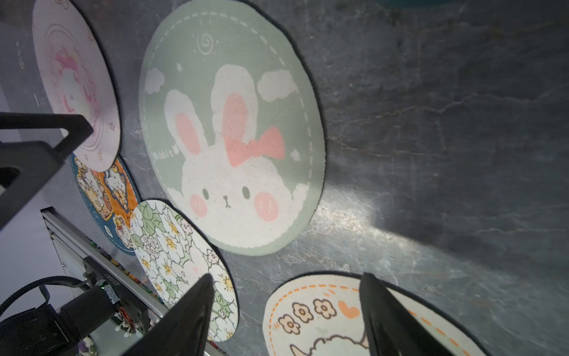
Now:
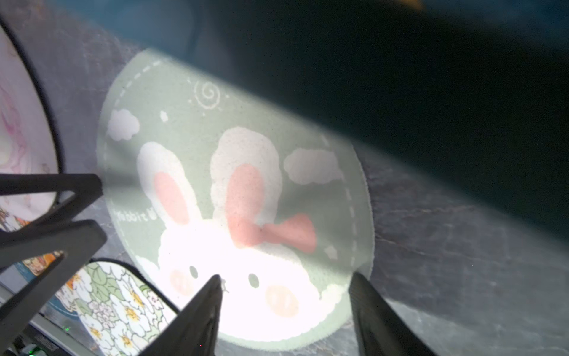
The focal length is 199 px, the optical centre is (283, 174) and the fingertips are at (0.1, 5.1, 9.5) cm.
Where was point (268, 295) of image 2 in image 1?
[256, 203]
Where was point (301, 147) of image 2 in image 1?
[267, 70]
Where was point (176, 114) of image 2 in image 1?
[186, 64]
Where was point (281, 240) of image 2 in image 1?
[261, 152]
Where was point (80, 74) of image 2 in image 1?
[133, 47]
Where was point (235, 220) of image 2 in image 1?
[230, 142]
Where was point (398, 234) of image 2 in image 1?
[359, 141]
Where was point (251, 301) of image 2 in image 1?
[246, 211]
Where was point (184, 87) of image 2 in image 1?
[190, 41]
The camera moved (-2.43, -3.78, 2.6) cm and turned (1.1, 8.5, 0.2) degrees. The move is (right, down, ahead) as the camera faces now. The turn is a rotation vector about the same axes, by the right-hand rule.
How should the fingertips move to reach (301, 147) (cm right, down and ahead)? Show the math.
Match in image 1: (267, 70)
Lens distortion: small, but non-square pixels can throw off triangulation
Estimated depth ≈ 8.6 cm
Right of the camera = (x − centre x) × depth / focal length = (301 − 283) × 8.6 / 199 = 0.8 cm
Down from the camera = (y − centre y) × depth / focal length = (147 − 174) × 8.6 / 199 = -1.2 cm
From the fingertips = (right, down, depth) − fingertips = (0.8, -1.2, 8.6) − (0.1, 5.1, 9.5) = (0.7, -6.3, -0.9) cm
Between the fingers? no
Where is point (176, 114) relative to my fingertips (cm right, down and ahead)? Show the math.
Match in image 1: (186, 64)
Lens distortion: small, but non-square pixels can throw off triangulation
Estimated depth ≈ 10.2 cm
Right of the camera ≈ -5.5 cm
Down from the camera ≈ -2.9 cm
From the fingertips = (right, down, depth) − fingertips = (-5.5, -2.9, 10.2) − (0.1, 5.1, 9.5) = (-5.6, -8.0, 0.7) cm
Between the fingers? no
